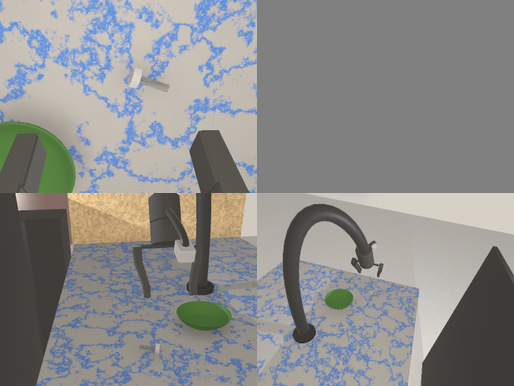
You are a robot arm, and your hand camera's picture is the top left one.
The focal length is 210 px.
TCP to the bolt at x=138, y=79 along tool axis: 0.107 m
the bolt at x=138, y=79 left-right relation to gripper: right
